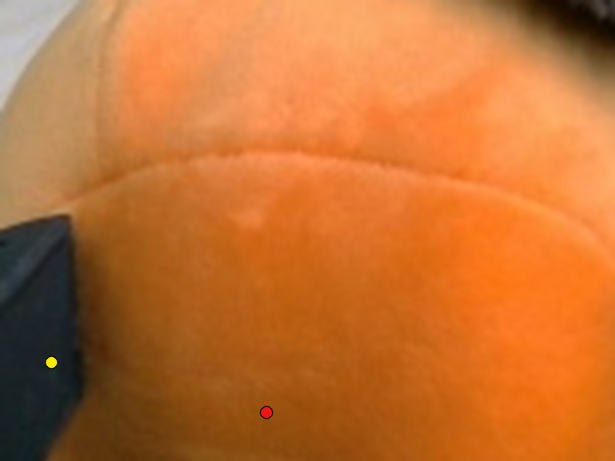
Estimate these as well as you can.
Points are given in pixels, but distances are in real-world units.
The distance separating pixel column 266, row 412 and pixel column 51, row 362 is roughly 2.3 centimeters.
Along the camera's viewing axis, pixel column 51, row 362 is 8.1 centimeters out.
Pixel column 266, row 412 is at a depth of 8.1 centimeters.
